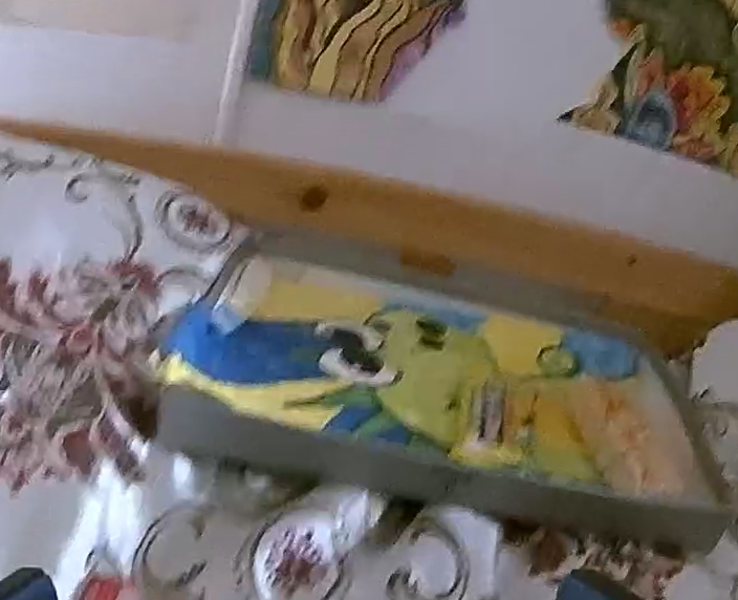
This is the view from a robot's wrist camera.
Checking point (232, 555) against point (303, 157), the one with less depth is point (232, 555).
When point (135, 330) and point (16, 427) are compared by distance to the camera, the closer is point (16, 427).
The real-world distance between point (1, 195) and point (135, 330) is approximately 5.3 inches.
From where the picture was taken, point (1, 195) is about 18.6 inches away.
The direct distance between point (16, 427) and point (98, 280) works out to 5.0 inches.
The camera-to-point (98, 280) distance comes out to 18.8 inches.
